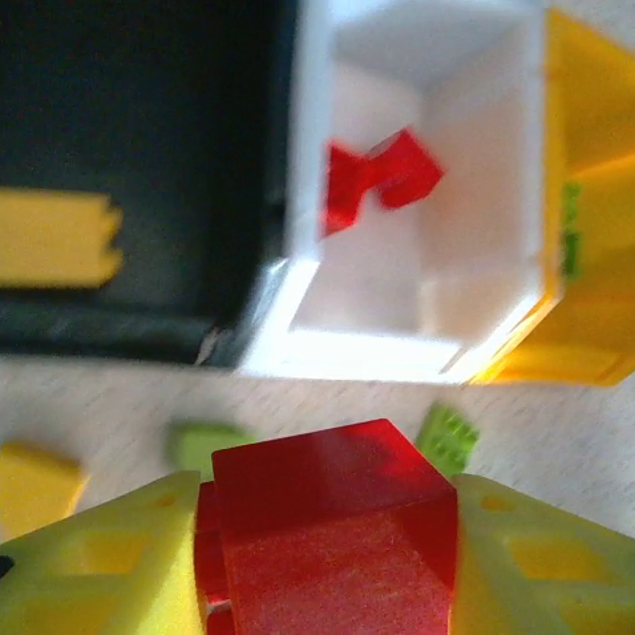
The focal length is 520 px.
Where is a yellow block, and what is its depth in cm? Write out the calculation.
Pixel: (44, 237)
Edge pixels: (50, 190), (50, 287)
Size in pixels = 287 - 190 = 97 px
True size ≈ 3.5 cm
Distance = focal length * true size / size in pixels = 520 * 3.5 / 97 = 18.8 cm
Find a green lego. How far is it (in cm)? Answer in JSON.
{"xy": [445, 441], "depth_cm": 28.2}
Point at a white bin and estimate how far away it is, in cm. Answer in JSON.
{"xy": [421, 290], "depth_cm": 28.3}
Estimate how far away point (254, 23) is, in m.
0.204
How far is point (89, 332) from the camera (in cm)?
18.4
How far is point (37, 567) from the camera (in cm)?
6.0
